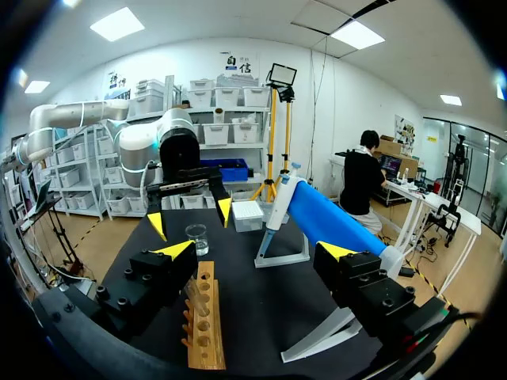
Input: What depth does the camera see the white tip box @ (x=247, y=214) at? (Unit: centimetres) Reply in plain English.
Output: Measured from the camera, the white tip box @ (x=247, y=214) is 60.6 cm away.
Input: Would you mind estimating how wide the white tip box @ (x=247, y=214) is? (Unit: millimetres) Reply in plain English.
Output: The breadth of the white tip box @ (x=247, y=214) is about 110 mm.
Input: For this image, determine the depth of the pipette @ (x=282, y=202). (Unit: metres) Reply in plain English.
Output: The distance between the lens and the pipette @ (x=282, y=202) is 0.322 m.
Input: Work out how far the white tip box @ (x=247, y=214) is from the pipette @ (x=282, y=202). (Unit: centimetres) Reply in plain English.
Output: Measured in 3D, the distance from the white tip box @ (x=247, y=214) to the pipette @ (x=282, y=202) is 30.5 cm.
